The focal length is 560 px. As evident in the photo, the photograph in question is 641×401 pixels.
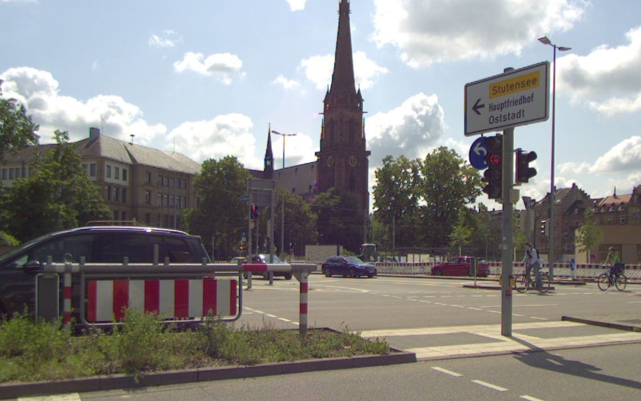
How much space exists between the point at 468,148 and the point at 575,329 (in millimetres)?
3778

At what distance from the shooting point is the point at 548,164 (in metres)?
30.5

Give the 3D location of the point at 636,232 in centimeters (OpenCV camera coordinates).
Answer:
(2800, 280, 5004)

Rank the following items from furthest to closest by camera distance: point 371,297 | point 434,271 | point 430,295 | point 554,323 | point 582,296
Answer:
1. point 434,271
2. point 582,296
3. point 430,295
4. point 371,297
5. point 554,323

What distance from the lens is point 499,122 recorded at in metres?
10.2

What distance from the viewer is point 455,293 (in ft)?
57.7

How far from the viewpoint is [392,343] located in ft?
25.3

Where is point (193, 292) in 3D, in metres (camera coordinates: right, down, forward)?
(-1.76, 1.24, 7.71)

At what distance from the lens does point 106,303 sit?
7143 mm

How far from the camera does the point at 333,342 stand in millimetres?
7712

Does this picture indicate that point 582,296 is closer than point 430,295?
No

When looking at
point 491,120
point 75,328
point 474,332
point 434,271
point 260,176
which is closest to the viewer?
point 75,328

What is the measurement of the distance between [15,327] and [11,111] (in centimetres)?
6199

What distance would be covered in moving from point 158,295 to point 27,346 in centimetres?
174

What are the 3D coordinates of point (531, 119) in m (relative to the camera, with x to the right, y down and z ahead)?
(3.60, -1.32, 9.78)

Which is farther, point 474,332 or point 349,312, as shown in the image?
point 349,312

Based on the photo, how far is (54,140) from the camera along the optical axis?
2574 inches

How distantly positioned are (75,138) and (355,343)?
66111 millimetres

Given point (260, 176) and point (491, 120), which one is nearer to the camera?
point (491, 120)

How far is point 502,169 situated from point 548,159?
22315mm

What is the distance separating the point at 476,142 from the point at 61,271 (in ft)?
24.2

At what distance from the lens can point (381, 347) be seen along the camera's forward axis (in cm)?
729

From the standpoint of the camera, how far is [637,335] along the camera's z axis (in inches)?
388
